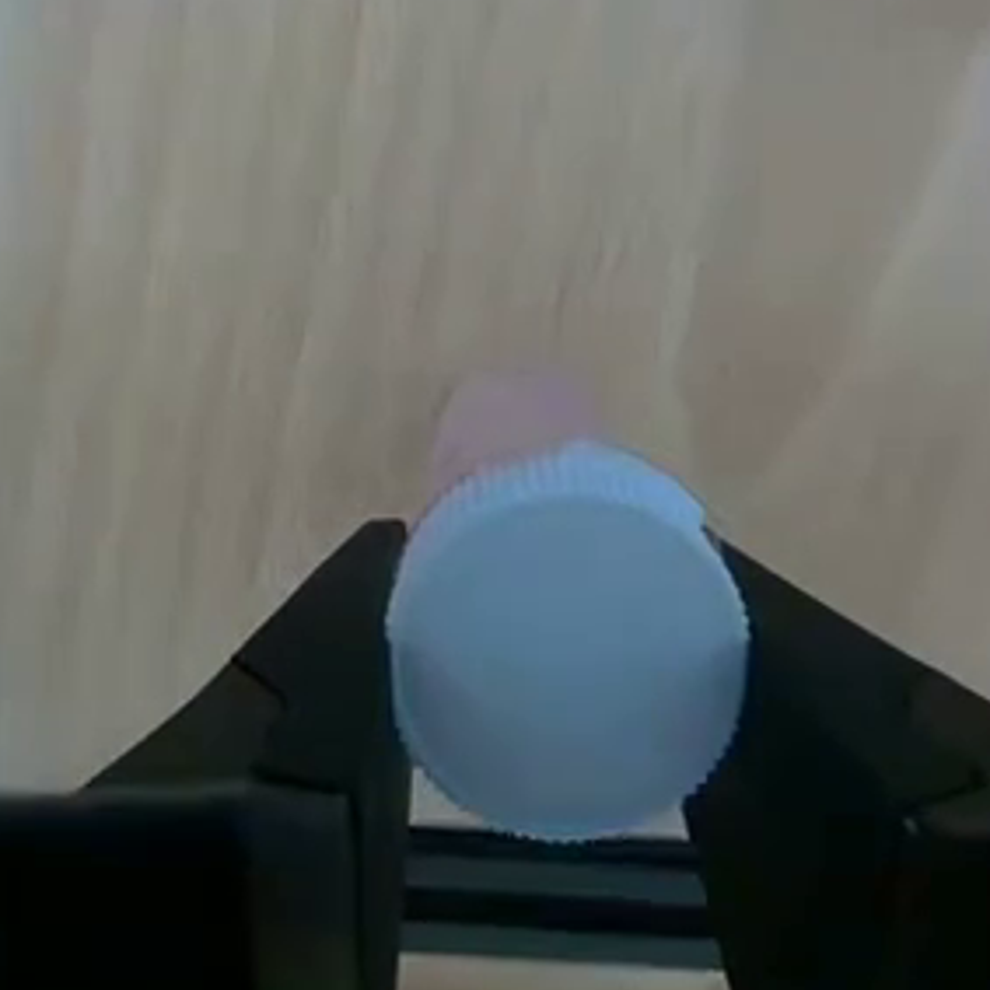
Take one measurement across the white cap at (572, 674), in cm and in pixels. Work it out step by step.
Actual span ≈ 2.8 cm
Opposite edges: (503, 466), (624, 828)
Span in the image = √((624 − 503)² + (828 − 466)²) = 382 px
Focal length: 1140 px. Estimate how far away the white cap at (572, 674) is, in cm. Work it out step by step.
Depth = focal length × actual span / span in the image = 1140 × 2.8 / 382 = 8.4 cm
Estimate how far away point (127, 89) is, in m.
0.13
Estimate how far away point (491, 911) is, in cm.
19.2
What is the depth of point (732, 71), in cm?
14.0
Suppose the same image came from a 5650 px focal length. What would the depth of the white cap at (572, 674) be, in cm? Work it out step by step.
Depth = focal length × actual span / span in the image = 5650 × 2.8 / 382 = 41.4 cm
